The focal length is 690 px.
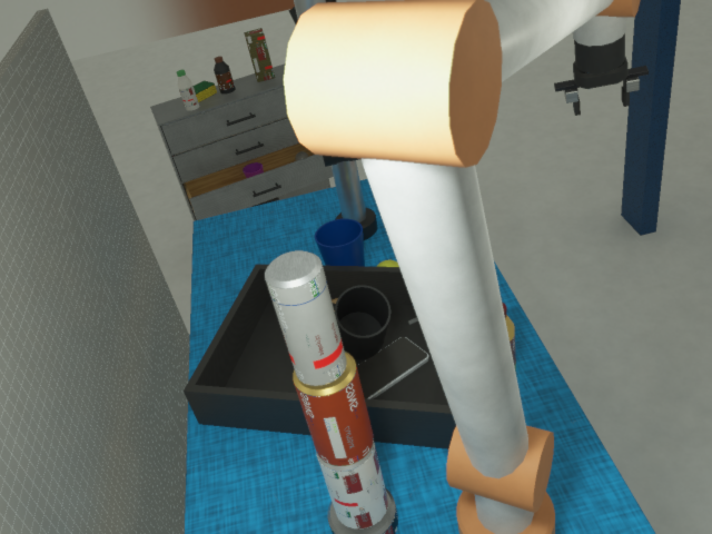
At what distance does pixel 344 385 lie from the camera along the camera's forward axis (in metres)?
0.686

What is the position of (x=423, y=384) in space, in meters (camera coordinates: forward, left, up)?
(1.035, -0.101, -0.175)

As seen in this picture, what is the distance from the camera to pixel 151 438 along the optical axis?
4.042 feet

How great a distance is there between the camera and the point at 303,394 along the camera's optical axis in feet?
2.271

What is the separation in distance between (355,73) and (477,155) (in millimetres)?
83

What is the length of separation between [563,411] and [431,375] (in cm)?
19.8

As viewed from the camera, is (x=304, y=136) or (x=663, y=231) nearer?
(x=304, y=136)

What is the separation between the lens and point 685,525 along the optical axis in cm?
156.3

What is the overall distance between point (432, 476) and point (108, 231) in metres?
0.751

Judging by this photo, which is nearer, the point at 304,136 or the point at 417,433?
the point at 304,136

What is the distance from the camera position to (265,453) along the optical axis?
3.238 feet

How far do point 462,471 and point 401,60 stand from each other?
20.26 inches

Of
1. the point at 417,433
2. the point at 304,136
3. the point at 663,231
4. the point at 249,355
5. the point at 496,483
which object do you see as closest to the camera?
the point at 304,136

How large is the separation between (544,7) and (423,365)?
2.106 ft

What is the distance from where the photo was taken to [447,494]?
884mm

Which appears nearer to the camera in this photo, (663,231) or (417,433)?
(417,433)

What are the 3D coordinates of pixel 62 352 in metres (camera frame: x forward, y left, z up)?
(0.941, 0.400, -0.116)

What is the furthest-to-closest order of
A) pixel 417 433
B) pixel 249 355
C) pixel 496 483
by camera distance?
pixel 249 355 > pixel 417 433 > pixel 496 483

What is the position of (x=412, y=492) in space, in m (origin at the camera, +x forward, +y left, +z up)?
(0.896, -0.073, -0.291)

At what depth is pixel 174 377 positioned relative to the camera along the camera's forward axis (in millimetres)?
1487

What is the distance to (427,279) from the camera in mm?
472

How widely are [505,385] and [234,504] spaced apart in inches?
19.49

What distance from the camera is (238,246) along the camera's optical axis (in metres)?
1.425
